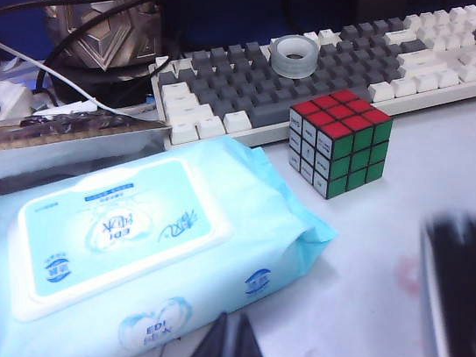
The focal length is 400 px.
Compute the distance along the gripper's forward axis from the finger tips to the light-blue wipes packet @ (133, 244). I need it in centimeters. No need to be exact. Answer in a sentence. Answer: For the fingertips to be even with the light-blue wipes packet @ (133, 244), the arm must advance 9 cm.
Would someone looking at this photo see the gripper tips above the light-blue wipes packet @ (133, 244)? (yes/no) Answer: No.
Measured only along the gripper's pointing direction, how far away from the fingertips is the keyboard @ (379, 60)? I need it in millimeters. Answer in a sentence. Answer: For the fingertips to be even with the keyboard @ (379, 60), the arm must advance 348 mm.
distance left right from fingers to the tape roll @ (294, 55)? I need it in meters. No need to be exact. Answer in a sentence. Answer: The off-center distance of the tape roll @ (294, 55) from the gripper centerline is 0.03 m to the right.
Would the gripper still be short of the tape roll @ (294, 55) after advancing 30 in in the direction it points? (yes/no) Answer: No.
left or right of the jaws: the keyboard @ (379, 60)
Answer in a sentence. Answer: The lateral correction needed for the keyboard @ (379, 60) is to the right.
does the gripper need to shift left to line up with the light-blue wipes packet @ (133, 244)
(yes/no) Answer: Yes.
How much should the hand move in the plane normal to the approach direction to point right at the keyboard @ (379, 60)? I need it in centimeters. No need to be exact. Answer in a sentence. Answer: To center the keyboard @ (379, 60) on the tool axis, the gripper moves 12 cm to the right and 3 cm down.
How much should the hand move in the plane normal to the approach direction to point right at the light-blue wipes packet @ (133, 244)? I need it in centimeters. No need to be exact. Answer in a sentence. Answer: In the tool frame, pointing the fingers straight at the light-blue wipes packet @ (133, 244) calls for a shift of 6 cm to the left and 6 cm down.
